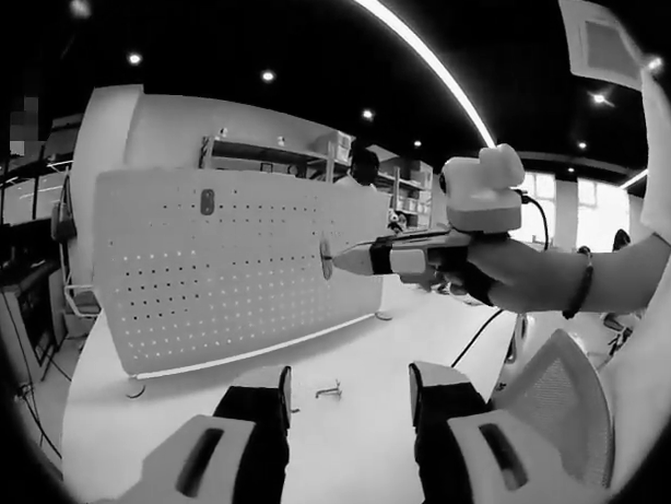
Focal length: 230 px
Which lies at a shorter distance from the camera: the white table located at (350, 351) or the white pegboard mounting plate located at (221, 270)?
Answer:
The white pegboard mounting plate.
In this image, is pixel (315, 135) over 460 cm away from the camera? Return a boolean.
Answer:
False
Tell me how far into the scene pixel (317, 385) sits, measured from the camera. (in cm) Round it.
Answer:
37 cm.
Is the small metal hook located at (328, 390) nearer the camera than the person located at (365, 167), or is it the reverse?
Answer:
The small metal hook.
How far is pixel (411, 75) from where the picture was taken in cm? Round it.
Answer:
226 cm.
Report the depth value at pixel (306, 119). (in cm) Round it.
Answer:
316 cm.
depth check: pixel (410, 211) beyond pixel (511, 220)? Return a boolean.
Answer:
True
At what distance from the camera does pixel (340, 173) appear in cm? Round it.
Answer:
338 cm.
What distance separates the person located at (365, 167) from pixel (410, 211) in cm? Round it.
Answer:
278 cm.
